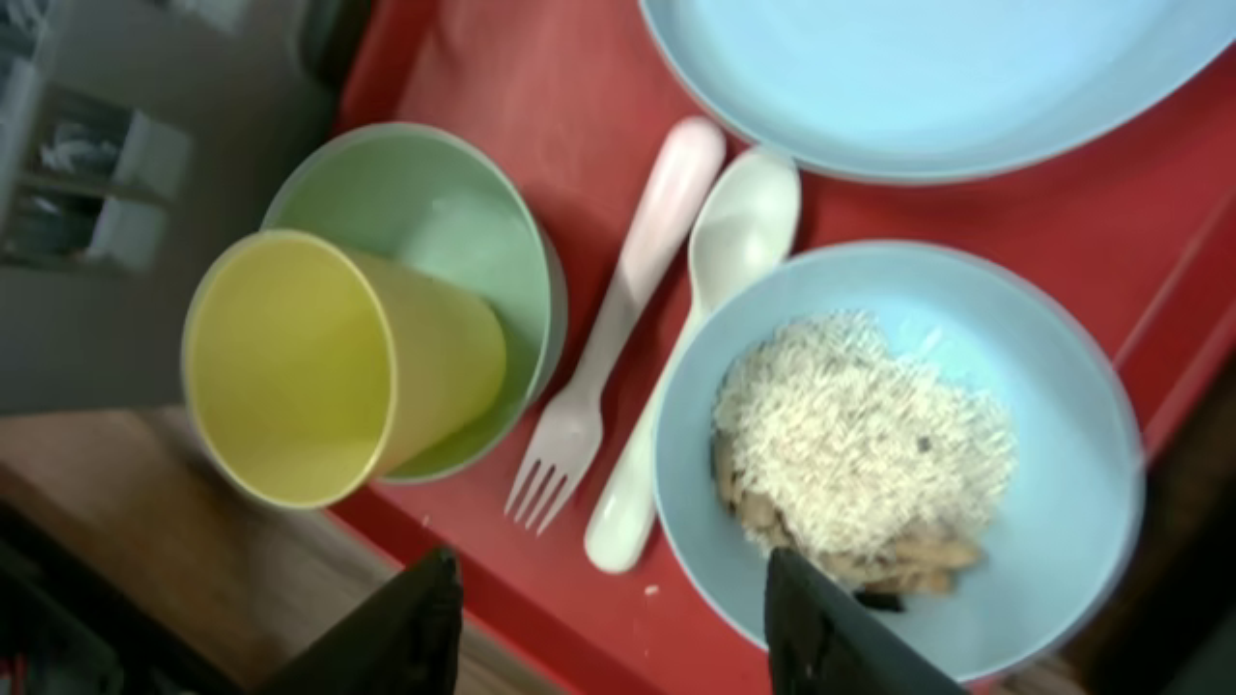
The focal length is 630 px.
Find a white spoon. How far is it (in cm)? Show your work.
Location: (744, 228)
Endpoints: (587, 549), (781, 156)
Apparent span = sqrt((781 - 587)**2 + (549 - 156)**2) = 438 px
Physical span ~ 15.5 cm
Depth = focal length * physical span / apparent span = 630 * 15.5 / 438 = 22.3 cm
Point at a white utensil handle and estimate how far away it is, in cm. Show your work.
Location: (692, 151)
Endpoints: (580, 379), (708, 122)
Apparent span = sqrt((708 - 580)**2 + (379 - 122)**2) = 287 px
Physical span ~ 10.0 cm
Depth = focal length * physical span / apparent span = 630 * 10.0 / 287 = 22.0 cm
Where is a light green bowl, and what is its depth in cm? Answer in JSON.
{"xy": [400, 194], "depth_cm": 23.5}
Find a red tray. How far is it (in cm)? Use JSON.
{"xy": [537, 76], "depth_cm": 23.9}
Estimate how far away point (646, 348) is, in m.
0.229
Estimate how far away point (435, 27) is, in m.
0.251
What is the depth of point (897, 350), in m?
0.190
